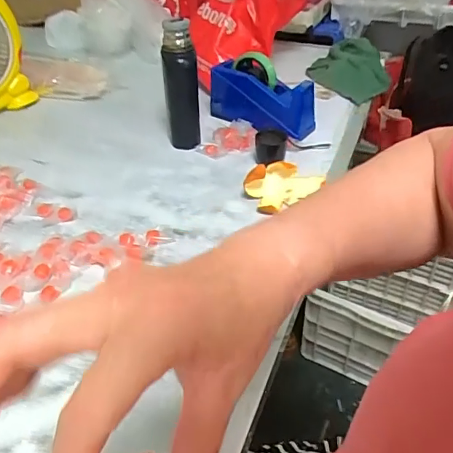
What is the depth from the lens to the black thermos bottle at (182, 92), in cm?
77.0
